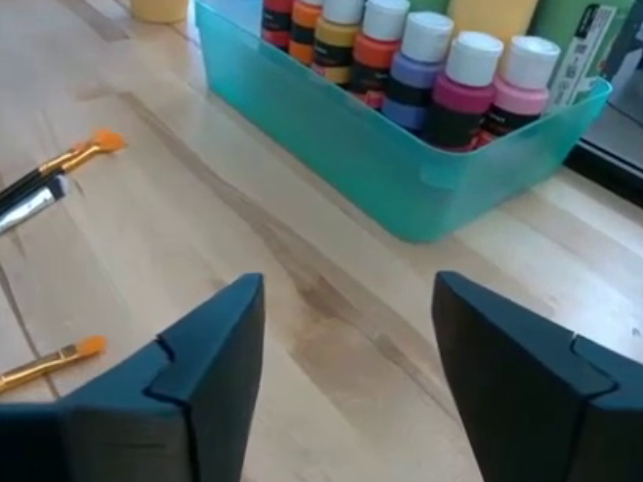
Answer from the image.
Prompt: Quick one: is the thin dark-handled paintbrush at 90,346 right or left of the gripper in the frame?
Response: left

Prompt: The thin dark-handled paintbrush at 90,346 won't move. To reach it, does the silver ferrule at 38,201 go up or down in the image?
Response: down

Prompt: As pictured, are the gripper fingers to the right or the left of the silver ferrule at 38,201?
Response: right

